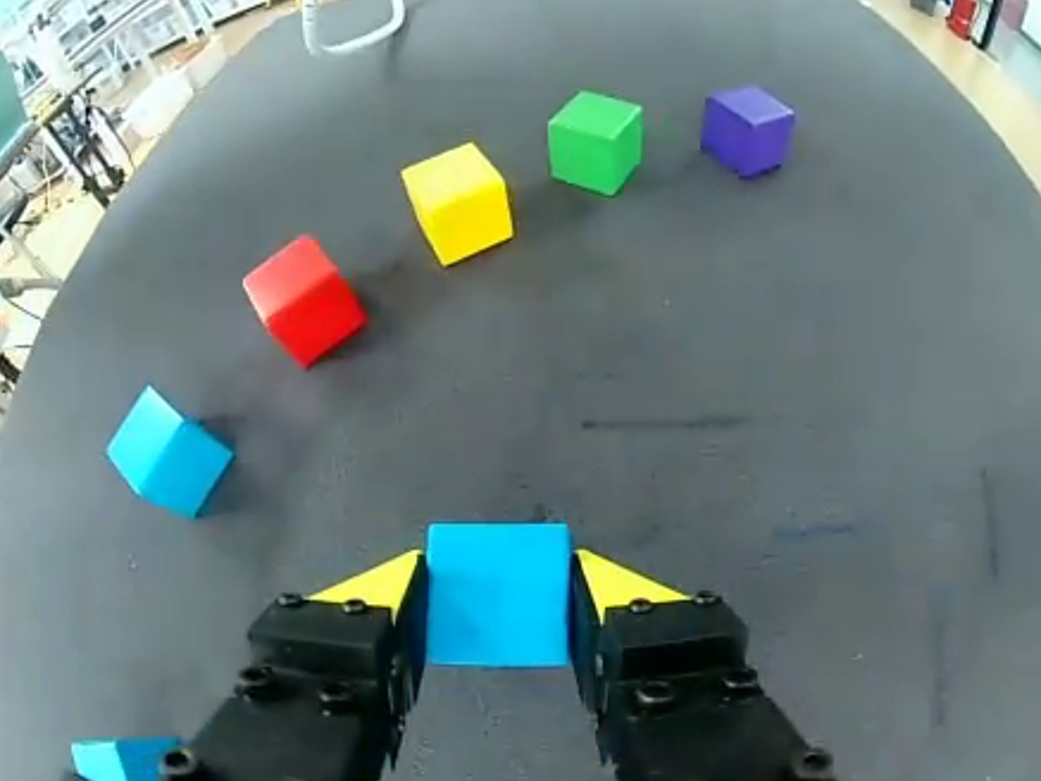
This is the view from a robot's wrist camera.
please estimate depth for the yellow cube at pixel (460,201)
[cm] 17
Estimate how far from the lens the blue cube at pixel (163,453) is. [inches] 5
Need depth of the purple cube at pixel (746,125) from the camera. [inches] 7
